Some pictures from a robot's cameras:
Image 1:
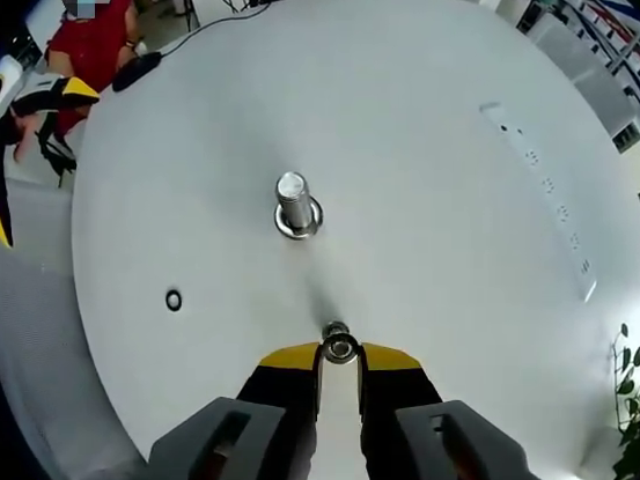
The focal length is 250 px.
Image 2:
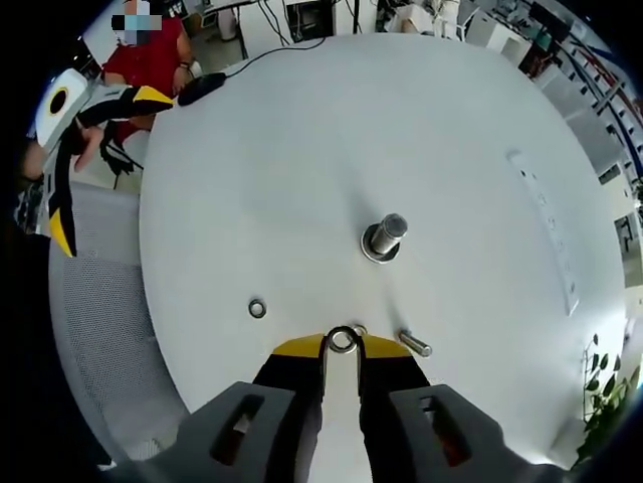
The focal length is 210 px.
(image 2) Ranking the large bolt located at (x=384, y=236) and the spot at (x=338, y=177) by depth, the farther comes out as the spot at (x=338, y=177).
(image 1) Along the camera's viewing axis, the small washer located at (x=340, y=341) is 12.5 centimetres out.
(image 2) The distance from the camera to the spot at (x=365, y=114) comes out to 25.0 centimetres.
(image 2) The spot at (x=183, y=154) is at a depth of 25.3 centimetres.
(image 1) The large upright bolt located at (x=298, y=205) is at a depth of 14.4 centimetres.
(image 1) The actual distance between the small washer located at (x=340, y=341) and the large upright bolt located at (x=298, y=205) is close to 8.2 centimetres.
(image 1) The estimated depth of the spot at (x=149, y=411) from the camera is 15.8 centimetres.
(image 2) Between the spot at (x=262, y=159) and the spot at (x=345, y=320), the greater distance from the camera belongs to the spot at (x=262, y=159).
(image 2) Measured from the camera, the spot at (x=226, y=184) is 23.3 centimetres away.
